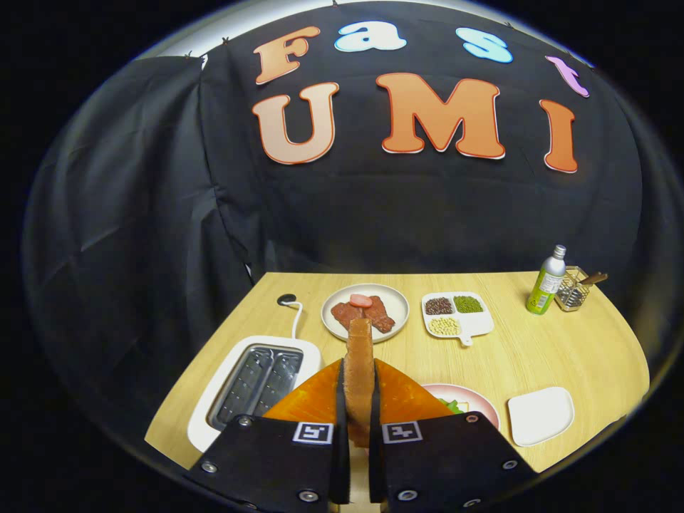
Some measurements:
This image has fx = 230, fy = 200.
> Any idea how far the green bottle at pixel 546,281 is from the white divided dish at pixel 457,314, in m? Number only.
0.238
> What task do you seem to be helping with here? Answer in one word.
Cooking
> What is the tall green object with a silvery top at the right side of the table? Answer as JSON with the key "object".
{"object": "bottle"}
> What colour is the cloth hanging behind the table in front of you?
Black
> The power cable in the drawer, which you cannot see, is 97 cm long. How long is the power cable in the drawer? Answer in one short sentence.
The power cable in the drawer is 97 cm long.
